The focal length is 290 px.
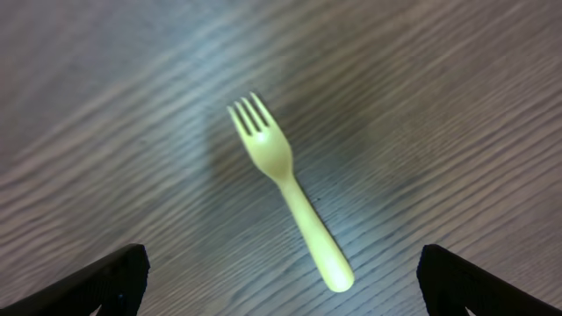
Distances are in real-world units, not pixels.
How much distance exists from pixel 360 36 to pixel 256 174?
109mm

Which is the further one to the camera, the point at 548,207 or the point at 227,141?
the point at 548,207

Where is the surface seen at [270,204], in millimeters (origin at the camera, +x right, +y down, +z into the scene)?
(-5, 33, 199)

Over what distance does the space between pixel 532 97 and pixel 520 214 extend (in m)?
0.088

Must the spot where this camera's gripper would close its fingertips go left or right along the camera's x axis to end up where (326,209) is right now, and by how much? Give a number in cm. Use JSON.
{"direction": "right", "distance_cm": 3.4}

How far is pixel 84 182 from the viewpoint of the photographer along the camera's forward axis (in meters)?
0.187

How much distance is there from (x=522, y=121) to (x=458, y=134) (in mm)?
46

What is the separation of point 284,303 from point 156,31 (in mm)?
210

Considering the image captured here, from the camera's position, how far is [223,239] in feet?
0.668

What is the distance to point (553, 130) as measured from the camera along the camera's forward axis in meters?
0.199

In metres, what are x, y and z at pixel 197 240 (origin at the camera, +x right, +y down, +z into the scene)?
(-0.058, 0.060, 0.203)

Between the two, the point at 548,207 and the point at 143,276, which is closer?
the point at 143,276

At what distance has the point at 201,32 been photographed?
0.553ft

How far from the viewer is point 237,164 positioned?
0.190 meters

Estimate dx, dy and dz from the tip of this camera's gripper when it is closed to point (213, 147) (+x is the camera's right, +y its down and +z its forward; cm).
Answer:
(-4.2, -4.1, 9.2)

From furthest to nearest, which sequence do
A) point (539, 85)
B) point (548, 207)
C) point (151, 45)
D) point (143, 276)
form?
point (548, 207)
point (539, 85)
point (151, 45)
point (143, 276)

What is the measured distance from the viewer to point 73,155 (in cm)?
18.2

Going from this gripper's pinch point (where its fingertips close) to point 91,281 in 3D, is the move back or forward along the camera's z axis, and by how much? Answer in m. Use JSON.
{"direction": "back", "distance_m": 0.026}

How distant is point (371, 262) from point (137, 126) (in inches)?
7.58

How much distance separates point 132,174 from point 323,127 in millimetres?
130

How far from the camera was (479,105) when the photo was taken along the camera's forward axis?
0.625ft

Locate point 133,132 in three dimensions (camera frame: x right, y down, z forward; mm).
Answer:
(-93, -15, 181)

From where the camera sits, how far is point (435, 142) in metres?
0.195

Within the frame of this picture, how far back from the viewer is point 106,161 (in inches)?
7.26

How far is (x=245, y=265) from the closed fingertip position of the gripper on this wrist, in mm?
126

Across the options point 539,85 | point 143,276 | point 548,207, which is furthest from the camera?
point 548,207

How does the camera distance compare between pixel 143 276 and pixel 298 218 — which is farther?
pixel 298 218
